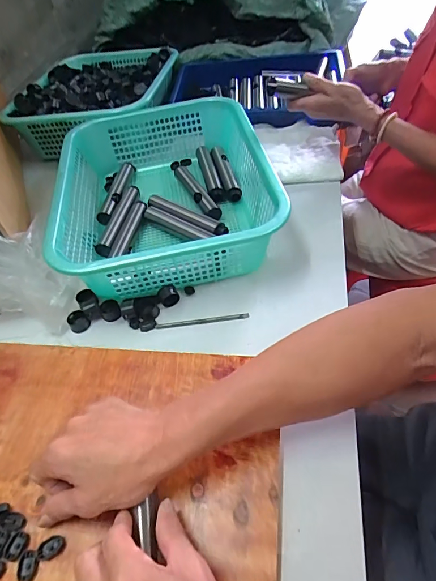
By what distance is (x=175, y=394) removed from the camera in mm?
403

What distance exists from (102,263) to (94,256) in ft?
0.439

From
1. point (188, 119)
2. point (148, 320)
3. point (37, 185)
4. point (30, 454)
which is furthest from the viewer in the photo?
point (37, 185)

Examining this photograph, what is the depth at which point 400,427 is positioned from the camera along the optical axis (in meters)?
0.544

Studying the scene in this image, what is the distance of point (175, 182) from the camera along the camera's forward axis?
664 mm

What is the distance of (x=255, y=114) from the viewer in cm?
69.3

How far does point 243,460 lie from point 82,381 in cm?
20.0

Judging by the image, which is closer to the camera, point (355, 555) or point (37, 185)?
point (355, 555)

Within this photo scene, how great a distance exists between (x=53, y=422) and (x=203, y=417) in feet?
0.610

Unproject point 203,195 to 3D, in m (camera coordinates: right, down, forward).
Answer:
(-0.023, -0.150, 0.599)

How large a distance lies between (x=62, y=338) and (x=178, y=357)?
0.165m

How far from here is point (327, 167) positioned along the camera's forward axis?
644mm

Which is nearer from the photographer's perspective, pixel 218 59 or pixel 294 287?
pixel 294 287

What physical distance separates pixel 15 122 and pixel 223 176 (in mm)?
386

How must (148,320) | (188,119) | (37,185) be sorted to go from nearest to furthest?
(148,320)
(188,119)
(37,185)

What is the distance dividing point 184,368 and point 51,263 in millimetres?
192

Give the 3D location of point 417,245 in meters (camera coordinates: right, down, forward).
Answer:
(0.357, -0.080, 0.678)

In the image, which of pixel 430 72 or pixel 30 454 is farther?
pixel 430 72

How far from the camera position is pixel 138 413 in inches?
13.54

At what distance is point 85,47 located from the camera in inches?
37.36

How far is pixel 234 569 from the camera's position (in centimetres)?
29.9

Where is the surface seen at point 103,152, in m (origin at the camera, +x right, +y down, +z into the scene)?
(-0.201, -0.243, 0.669)

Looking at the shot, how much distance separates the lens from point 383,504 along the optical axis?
1.611 ft
